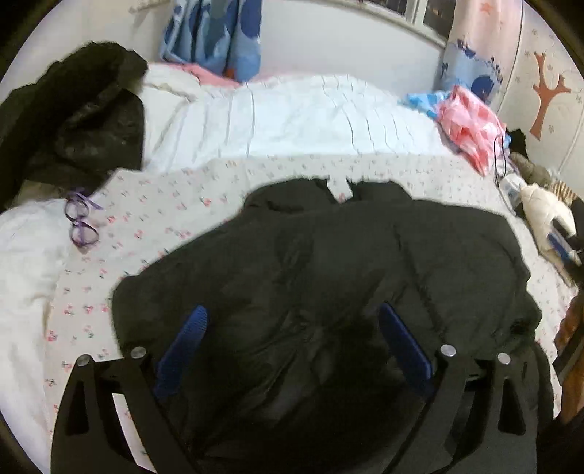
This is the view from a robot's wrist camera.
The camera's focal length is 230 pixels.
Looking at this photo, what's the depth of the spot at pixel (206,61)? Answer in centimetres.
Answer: About 50.3 centimetres.
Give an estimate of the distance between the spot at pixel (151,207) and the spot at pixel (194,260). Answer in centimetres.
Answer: About 18.5 centimetres.
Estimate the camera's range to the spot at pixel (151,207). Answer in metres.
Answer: About 0.301 metres.
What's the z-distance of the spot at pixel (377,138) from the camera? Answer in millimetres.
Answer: About 505 millimetres.
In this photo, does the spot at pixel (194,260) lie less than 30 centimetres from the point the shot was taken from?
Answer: Yes.
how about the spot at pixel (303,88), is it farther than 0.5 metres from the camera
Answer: Yes.
